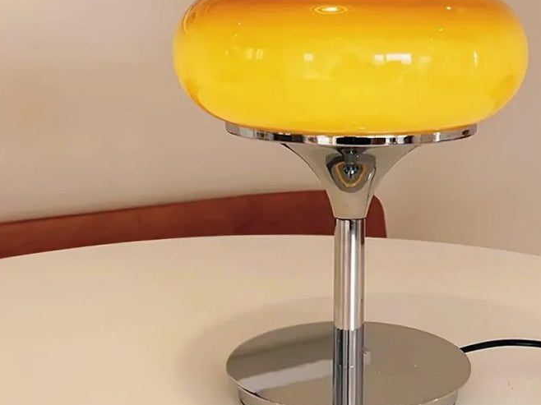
What depth would a depth sensor at the camera report for the orange glass shade near column 350, row 58? Give it in centimeters. Roughly is fine. Write numbers in words. One hundred seventeen centimetres.
Camera-to-table lamp range? Give it in centimeters. Roughly is fine. Write numbers in words. One hundred twenty-one centimetres.
What distance separates the round chrome base plate from the camera? Give it in centimeters. Roughly is fine. Write numbers in words. One hundred twenty-six centimetres.
Between the round chrome base plate near column 387, row 379 and the spot at pixel column 430, row 370, what's the distance? Give it in centimeters. Roughly is fine. Write numbers in words. Four centimetres.
